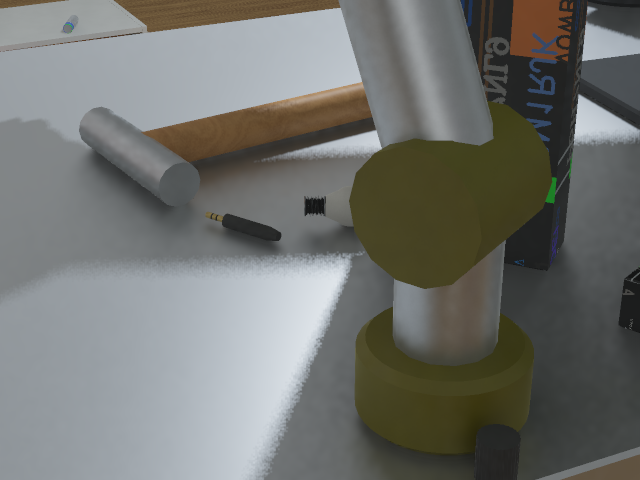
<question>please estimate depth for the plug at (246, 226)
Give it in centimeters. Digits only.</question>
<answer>64.9</answer>
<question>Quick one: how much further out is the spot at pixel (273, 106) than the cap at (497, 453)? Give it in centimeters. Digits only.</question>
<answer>31.3</answer>
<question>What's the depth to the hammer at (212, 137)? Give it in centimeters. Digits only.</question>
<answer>73.5</answer>
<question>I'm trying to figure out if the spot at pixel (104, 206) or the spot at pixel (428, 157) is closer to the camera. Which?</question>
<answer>spot at pixel (428, 157)</answer>
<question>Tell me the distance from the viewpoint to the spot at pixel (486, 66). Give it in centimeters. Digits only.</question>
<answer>58.1</answer>
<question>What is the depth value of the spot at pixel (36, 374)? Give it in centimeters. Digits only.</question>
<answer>52.9</answer>
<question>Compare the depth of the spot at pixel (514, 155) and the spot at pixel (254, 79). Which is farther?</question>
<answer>spot at pixel (254, 79)</answer>
